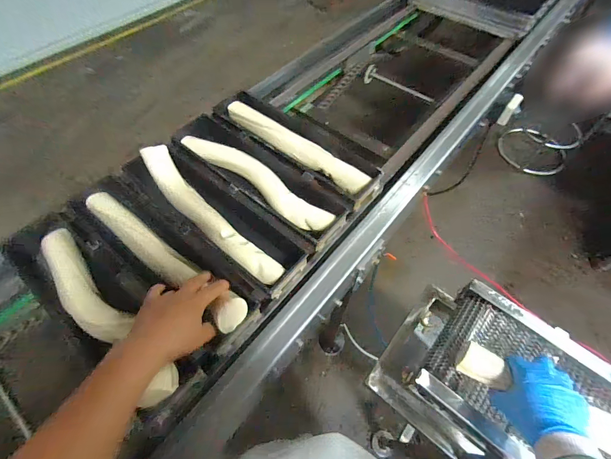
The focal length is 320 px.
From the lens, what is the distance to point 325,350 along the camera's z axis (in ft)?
4.15

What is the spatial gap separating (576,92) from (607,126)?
0.909 feet

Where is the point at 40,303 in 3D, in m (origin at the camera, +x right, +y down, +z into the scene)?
(-0.523, 0.146, 0.627)

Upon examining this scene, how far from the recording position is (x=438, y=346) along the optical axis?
21.41 inches

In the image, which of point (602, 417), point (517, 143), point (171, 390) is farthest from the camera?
point (517, 143)

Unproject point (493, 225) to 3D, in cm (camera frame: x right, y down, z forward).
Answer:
(95.4, -2.1, 161.0)

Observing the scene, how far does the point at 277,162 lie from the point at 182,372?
1.281 ft

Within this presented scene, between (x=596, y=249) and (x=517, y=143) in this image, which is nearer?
(x=596, y=249)

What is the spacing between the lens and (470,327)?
0.55 meters

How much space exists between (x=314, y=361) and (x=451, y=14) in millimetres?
1301

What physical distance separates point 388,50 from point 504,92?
414 millimetres

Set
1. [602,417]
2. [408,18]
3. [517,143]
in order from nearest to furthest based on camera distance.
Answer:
[602,417] < [408,18] < [517,143]

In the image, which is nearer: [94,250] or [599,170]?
[94,250]

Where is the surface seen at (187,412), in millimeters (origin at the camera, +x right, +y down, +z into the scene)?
(-155, 242, 419)

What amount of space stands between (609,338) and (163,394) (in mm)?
1812

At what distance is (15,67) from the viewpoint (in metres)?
1.96

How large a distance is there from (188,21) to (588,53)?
8.438 feet

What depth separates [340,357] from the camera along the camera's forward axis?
4.116ft

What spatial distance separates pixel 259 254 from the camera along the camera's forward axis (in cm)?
51.3

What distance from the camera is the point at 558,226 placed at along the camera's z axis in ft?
5.12

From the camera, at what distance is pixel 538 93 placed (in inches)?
73.81

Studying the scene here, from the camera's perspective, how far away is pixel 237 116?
2.315ft

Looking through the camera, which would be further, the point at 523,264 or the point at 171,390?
the point at 523,264
